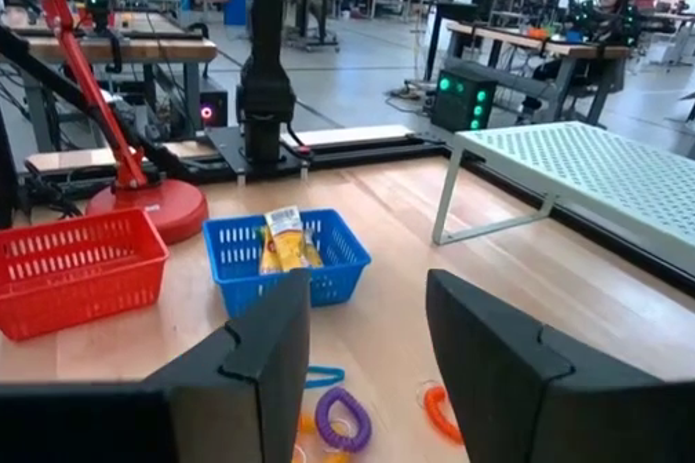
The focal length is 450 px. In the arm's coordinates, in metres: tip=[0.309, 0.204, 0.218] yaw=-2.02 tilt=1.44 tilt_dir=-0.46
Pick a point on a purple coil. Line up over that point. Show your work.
Purple coil: pixel (344, 443)
Going straight down, the gripper lands: below the picture
Error right in the picture ~ 0.012 m
Error up in the picture ~ 0.113 m
Picture right, in the arm's axes = (cos(yaw), sin(yaw)) = (cos(-2.02), sin(-2.02)) = (-0.434, -0.901)
Picture up, in the arm's axes = (-sin(yaw), cos(yaw)) = (0.901, -0.434)
Move = error right * picture right + error up * picture up = 0.012 * (-0.434, -0.901) + 0.113 * (0.901, -0.434) = (0.097, -0.060) m
New position = tip + move = (0.309, 0.204) + (0.097, -0.060) = (0.406, 0.144) m
Distance to move = sqrt(0.097**2 + (-0.060)**2) = 0.114 m
Lined up already (within 0.02 m)? 0.114 >= 0.02, so no
